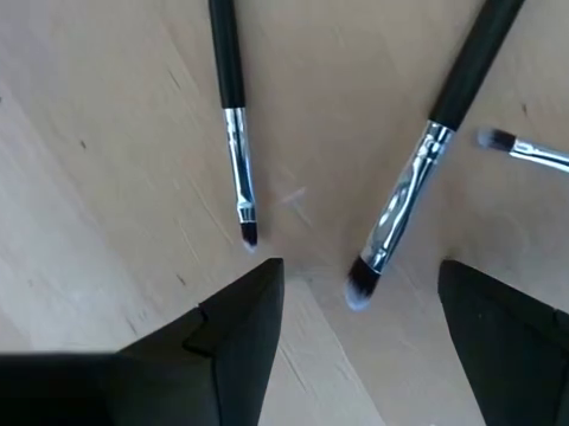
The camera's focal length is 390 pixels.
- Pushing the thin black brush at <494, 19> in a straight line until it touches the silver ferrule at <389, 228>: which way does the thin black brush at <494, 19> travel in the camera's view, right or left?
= left
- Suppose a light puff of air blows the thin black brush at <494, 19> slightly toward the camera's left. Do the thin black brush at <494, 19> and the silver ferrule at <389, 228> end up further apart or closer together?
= closer together
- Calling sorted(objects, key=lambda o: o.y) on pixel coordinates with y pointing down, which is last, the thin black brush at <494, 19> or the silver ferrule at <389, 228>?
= the silver ferrule
